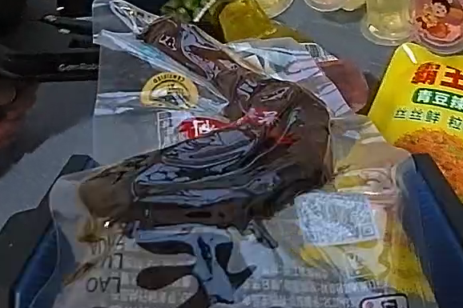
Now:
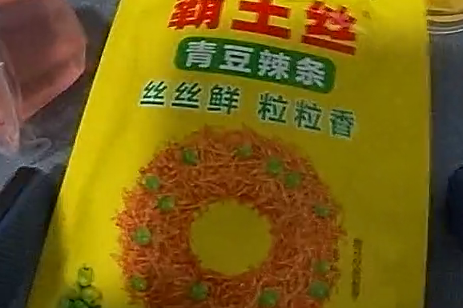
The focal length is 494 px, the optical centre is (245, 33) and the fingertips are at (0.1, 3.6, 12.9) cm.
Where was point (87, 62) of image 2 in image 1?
[368, 98]
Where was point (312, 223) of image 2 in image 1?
out of view
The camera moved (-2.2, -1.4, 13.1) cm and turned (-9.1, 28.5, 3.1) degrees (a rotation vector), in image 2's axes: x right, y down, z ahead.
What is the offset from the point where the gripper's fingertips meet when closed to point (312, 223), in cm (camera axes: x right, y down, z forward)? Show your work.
In image 1: out of view, so can't triangulate
Depth ≈ 9.5 cm
Right of the camera ≈ 1.4 cm
Down from the camera ≈ 3.9 cm
From the fingertips = (right, down, depth) - fingertips = (1.4, 3.9, 9.5) - (0.1, 3.6, 12.9) = (1.3, 0.3, -3.4) cm
Would closing now pinch that exact spot? maybe
